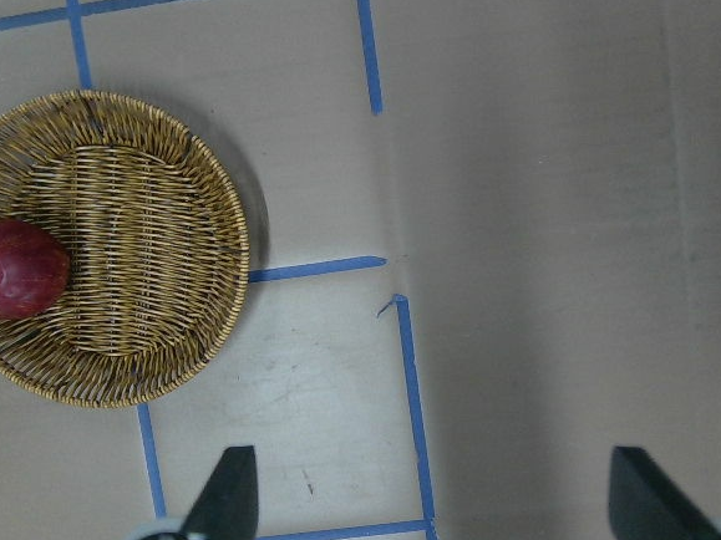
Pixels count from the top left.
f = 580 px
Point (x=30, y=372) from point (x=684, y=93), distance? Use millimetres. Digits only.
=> 589
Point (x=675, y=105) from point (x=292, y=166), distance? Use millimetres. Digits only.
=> 319
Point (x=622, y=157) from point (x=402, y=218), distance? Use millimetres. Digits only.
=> 187
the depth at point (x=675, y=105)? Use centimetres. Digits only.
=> 46.4
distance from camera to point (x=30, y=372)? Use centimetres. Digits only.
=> 49.0
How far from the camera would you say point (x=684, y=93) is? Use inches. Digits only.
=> 18.2
